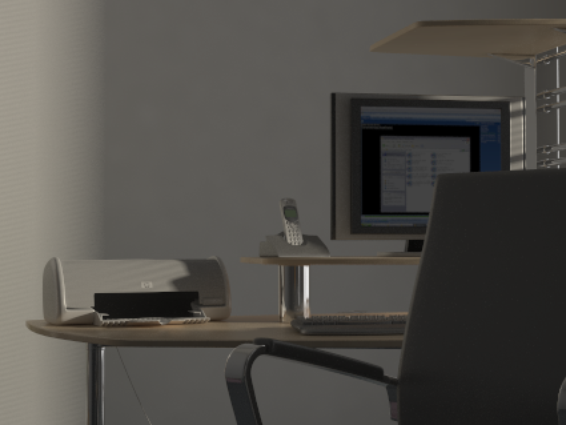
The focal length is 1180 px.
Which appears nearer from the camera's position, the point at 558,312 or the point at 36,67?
the point at 558,312

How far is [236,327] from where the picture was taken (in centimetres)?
274

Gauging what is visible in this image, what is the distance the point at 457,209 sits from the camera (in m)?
1.97

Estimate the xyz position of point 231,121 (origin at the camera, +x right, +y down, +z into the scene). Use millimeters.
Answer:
(-198, -348, 4556)

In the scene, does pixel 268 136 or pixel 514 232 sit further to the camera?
pixel 268 136

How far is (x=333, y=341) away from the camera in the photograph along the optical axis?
237 centimetres

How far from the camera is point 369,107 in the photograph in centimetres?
300

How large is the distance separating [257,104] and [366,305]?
90cm

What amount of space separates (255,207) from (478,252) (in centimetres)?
269

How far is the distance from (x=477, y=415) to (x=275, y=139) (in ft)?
9.37

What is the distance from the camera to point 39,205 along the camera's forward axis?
4.38m

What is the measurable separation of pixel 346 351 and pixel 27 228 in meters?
1.31

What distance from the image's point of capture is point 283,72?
4609mm

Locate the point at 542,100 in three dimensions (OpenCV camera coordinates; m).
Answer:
(0.74, -0.32, 3.33)

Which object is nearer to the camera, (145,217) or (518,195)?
(518,195)

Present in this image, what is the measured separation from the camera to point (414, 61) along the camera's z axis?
4.74 metres

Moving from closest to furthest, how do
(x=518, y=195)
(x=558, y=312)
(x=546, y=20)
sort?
(x=558, y=312), (x=518, y=195), (x=546, y=20)

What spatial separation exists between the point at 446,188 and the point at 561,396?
70 centimetres

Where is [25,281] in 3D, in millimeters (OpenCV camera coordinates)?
(-935, 253, 4367)

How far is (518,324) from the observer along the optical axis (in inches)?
71.2

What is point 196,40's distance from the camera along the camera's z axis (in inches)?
178

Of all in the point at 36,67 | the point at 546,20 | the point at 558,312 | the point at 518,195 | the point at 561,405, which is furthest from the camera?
the point at 36,67

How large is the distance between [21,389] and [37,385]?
58 mm
